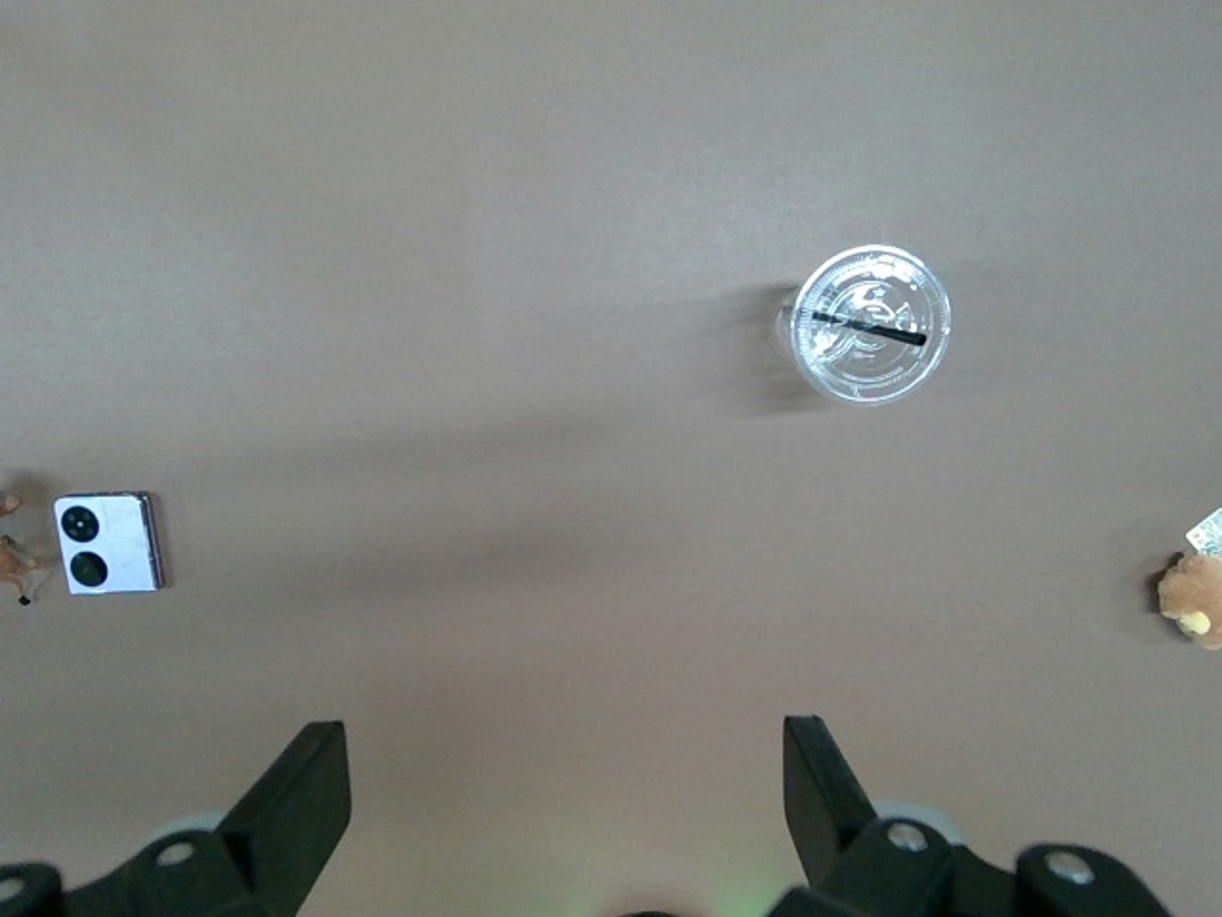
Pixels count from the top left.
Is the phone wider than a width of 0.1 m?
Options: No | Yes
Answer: No
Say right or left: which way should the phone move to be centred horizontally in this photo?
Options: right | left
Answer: right
